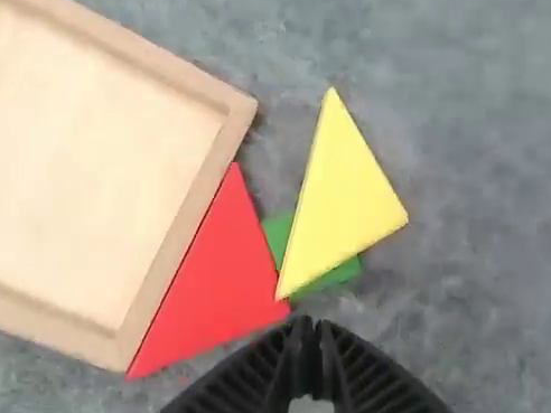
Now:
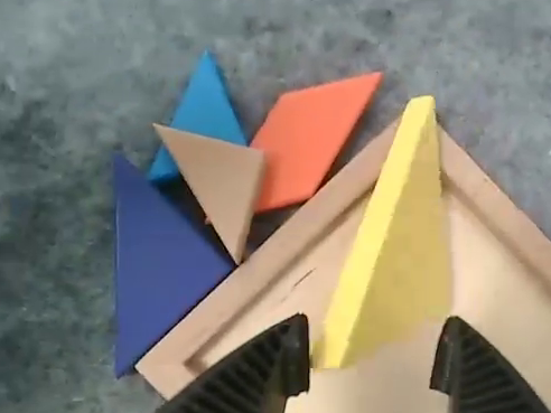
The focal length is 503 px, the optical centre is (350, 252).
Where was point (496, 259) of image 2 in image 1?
[108, 63]
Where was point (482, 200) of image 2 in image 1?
[73, 17]
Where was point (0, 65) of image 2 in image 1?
out of view
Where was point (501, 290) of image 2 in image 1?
[122, 88]
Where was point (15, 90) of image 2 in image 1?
out of view
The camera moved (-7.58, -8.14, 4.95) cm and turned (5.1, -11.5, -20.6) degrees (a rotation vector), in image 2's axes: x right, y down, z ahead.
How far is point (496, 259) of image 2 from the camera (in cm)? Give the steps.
Same point in image 1: (108, 63)
Lens distortion: small
Corrected for the turn = (108, 63) rotated by (-5.1, 11.5, 20.6) degrees = (292, 72)
Parallax in x = 292 - 496 = -204 px
Pixels from centre = 292 - 350 = -58 px
Depth = (focal length · move right - pixels from centre · move ahead) / parallax = (503 · (-7.58) - (-58) · 4.95) / (-204) = (-3812.74 - (-287.1)) / (-204) = -3525.64 / (-204) = 17.3 cm
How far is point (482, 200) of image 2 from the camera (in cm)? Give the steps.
Same point in image 1: (73, 17)
Lens distortion: small
Corrected for the turn = (73, 17) rotated by (-5.1, 11.5, 20.6) degrees = (279, 26)
Parallax in x = 279 - 482 = -203 px
Pixels from centre = 279 - 350 = -71 px
Depth = (focal length · move right - pixels from centre · move ahead) / parallax = (503 · (-7.58) - (-71) · 4.95) / (-203) = (-3812.74 - (-351.45)) / (-203) = -3461.29 / (-203) = 17.1 cm
